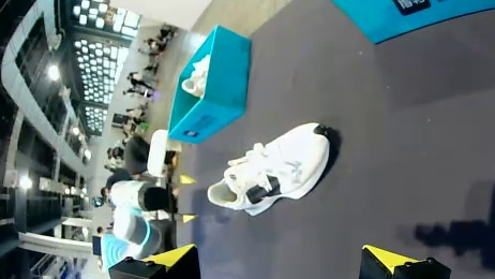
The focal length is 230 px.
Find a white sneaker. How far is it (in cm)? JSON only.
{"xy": [272, 166], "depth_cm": 38.6}
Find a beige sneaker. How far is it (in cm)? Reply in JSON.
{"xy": [197, 78], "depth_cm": 74.9}
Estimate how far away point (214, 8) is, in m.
4.043
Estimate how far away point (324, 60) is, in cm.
44.1
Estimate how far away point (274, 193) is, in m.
0.428
